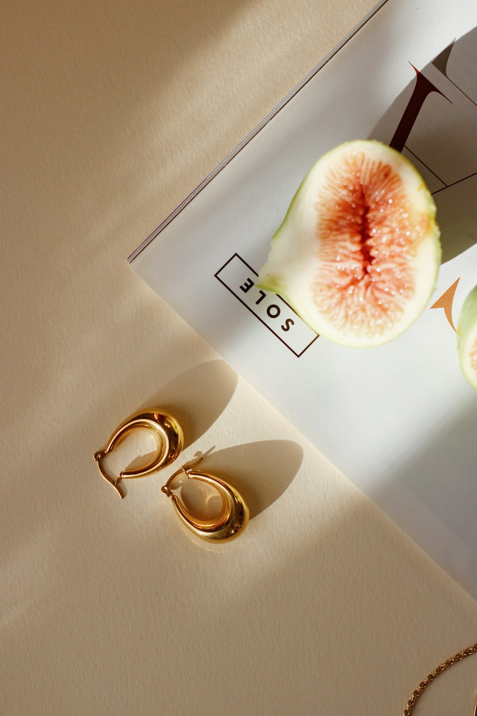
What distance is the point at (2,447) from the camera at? 20.6 centimetres
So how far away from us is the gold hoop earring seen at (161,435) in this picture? 19.8 centimetres
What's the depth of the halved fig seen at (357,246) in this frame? 18.6 centimetres
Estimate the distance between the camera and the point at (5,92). 20.7 centimetres
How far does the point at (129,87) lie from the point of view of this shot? 20.6 centimetres
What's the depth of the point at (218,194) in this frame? 19.9 centimetres
